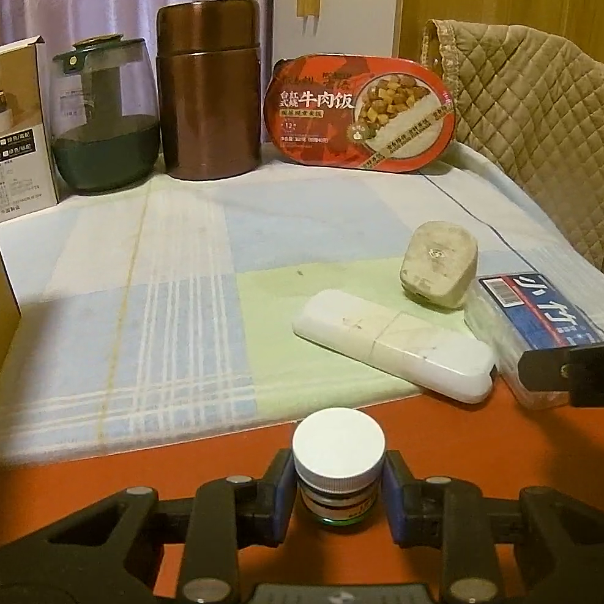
(1) Which of the checked cloth @ column 126, row 303 or the red meal tray @ column 360, row 116 is the shorter distance from the camera?
Solution: checked cloth
(2) Please tell me the depth of the brown canister @ column 209, row 89 as seen from the camera. (Unit: inches) Number only.
Solution: 15.2
(3) Give the depth of the beige plug adapter @ column 439, row 266 relative to the camera. (Unit: inches) Number only.
Solution: 10.5
(4) What's the camera's distance to the small white-capped jar @ column 339, row 459 (inches)? Number only.
Solution: 5.3
(5) How far from the camera would you say the white flat case @ column 396, row 346 is (inches)? Number only.
Solution: 8.9
